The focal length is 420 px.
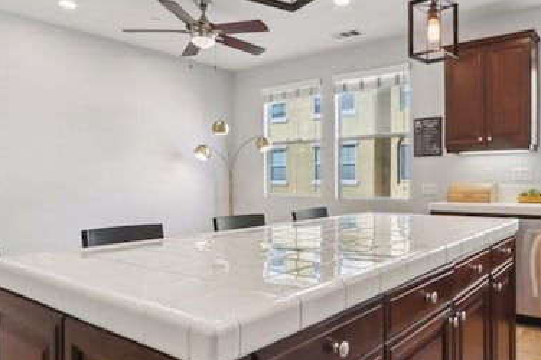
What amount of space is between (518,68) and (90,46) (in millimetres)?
4509

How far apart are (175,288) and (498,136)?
138 inches

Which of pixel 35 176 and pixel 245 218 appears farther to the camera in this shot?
pixel 35 176

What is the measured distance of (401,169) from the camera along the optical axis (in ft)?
15.5

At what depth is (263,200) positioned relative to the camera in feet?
20.3

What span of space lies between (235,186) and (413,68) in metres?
3.20

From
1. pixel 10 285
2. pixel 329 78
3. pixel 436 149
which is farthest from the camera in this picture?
pixel 329 78

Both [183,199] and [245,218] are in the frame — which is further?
[183,199]

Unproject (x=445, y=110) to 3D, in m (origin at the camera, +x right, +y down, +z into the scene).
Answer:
(1.76, -0.70, 4.00)

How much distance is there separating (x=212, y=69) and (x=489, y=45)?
394cm

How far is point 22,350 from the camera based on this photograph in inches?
50.0

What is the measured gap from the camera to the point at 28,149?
467 centimetres

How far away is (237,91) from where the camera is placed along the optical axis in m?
6.55

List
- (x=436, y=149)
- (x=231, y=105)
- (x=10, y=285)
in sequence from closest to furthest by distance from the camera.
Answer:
(x=10, y=285)
(x=436, y=149)
(x=231, y=105)

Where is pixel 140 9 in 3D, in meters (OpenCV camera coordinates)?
(-1.20, -1.64, 4.32)

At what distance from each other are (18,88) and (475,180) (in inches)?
182

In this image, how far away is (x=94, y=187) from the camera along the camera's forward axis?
512 centimetres

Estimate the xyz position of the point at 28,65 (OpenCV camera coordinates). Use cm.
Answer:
(-235, -115, 469)

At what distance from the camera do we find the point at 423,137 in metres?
4.39

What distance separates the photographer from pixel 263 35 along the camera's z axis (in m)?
4.89

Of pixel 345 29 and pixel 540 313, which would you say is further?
pixel 345 29

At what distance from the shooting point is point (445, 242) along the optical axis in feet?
4.86

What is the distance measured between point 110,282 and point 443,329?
105 cm
